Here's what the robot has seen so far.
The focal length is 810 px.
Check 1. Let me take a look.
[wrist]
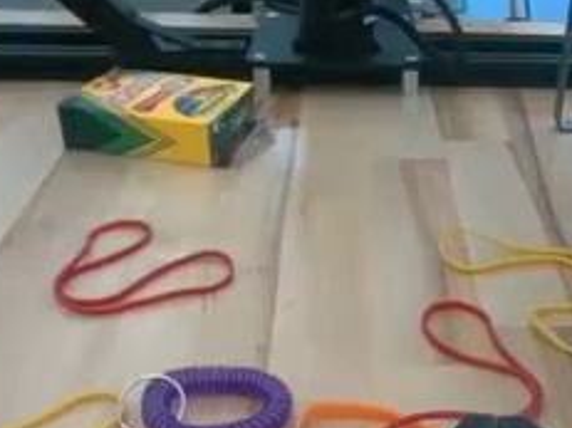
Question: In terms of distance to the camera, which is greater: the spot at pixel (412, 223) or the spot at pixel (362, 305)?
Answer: That would be the spot at pixel (412, 223).

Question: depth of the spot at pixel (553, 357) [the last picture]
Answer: About 319 millimetres from the camera.

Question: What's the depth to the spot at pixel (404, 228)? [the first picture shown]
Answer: Maybe 421 millimetres.

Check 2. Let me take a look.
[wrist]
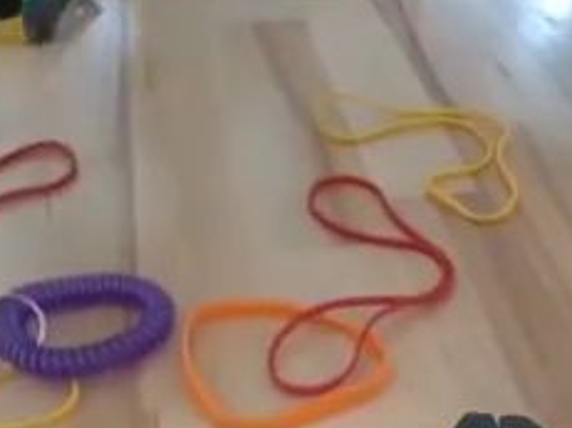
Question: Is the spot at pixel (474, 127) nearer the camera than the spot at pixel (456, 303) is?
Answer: No.

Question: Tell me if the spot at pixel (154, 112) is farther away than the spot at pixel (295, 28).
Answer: No.

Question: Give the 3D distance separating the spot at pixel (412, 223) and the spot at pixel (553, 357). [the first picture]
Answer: I'd say 128 millimetres.

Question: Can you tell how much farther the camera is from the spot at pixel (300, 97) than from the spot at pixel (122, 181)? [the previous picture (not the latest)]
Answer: By about 110 millimetres.

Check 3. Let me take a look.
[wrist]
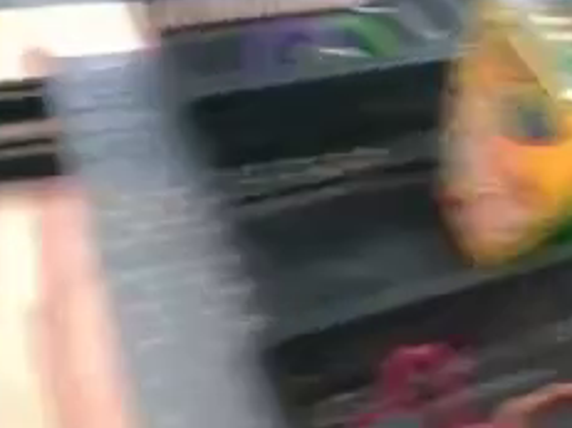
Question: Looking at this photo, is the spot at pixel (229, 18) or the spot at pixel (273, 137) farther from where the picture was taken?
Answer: Farther: the spot at pixel (229, 18)

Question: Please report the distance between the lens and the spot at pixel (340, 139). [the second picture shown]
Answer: That's 359 millimetres.

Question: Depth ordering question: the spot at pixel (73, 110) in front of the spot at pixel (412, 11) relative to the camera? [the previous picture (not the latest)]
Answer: Yes.

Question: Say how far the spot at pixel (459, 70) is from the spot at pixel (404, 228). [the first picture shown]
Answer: Just about 230 millimetres.

